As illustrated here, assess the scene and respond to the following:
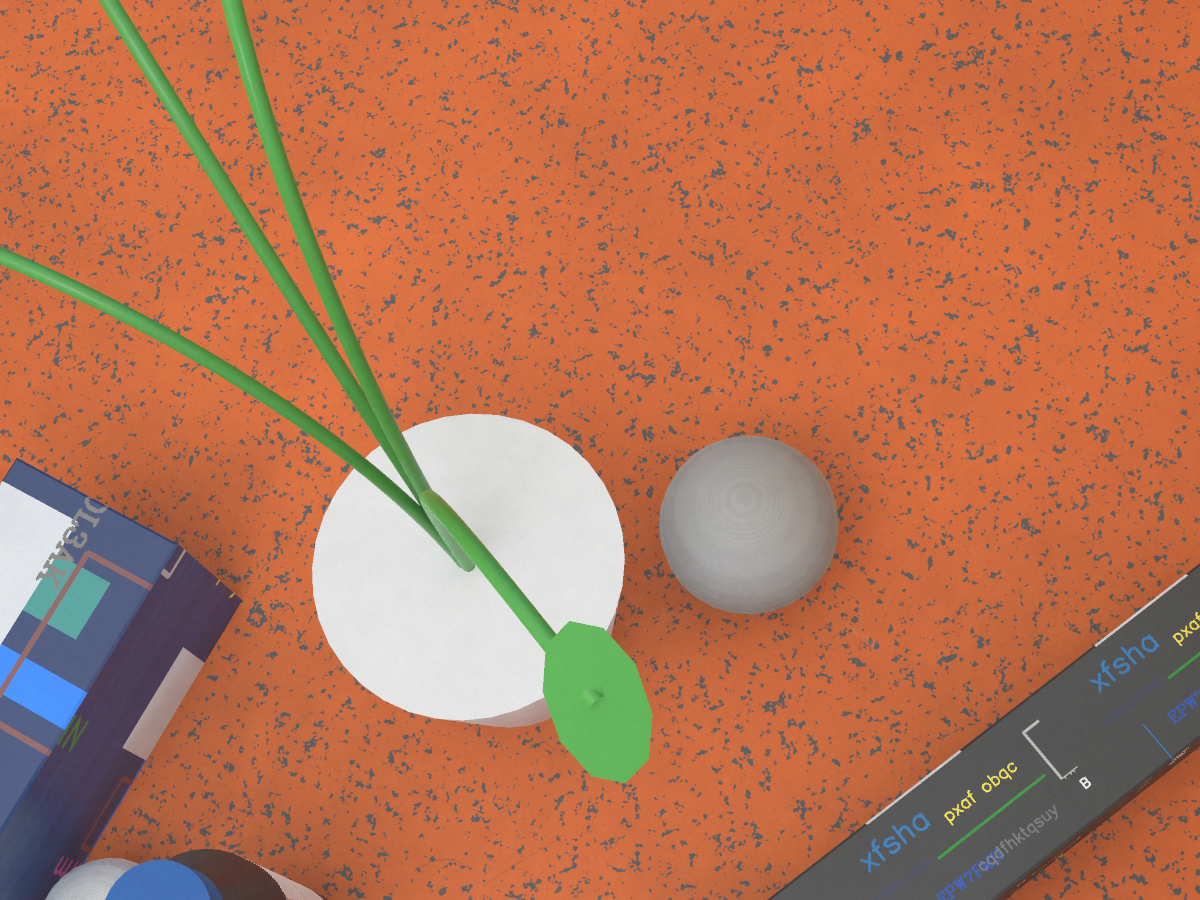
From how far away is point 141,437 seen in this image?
736 mm

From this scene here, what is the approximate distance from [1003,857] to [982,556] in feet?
0.36

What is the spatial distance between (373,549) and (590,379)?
12.9 cm

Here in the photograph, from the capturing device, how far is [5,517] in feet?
2.15

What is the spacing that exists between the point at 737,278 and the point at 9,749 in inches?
11.24

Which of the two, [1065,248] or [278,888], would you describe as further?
[1065,248]

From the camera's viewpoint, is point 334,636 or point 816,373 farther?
point 816,373

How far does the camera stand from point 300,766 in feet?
2.27

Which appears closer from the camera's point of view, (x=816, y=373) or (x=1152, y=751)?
(x=1152, y=751)

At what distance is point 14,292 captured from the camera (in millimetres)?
760

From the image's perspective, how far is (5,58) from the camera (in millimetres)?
792

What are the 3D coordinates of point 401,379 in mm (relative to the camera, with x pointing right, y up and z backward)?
(-69, 24, -731)

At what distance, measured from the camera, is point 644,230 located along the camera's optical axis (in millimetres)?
738

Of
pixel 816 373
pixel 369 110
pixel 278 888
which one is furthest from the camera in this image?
pixel 369 110

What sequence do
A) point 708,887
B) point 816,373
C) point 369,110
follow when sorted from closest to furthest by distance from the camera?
point 708,887 < point 816,373 < point 369,110

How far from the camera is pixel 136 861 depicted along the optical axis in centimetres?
68.9

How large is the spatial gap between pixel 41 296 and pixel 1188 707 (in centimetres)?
41.9

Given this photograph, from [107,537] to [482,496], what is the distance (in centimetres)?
12.0

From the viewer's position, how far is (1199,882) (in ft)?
2.12

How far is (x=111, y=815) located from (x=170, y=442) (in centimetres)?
13.0

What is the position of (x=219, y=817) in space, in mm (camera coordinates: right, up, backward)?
(-124, -120, -691)

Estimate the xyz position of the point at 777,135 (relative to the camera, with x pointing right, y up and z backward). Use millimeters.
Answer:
(62, 111, -743)

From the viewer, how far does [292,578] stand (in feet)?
2.34
